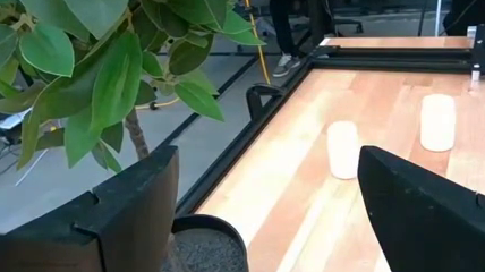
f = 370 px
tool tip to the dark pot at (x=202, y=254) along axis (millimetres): 179
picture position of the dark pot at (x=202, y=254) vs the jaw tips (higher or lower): lower
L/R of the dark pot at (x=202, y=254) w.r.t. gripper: left
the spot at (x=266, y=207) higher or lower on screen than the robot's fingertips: lower
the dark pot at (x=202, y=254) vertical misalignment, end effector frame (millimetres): down: 193
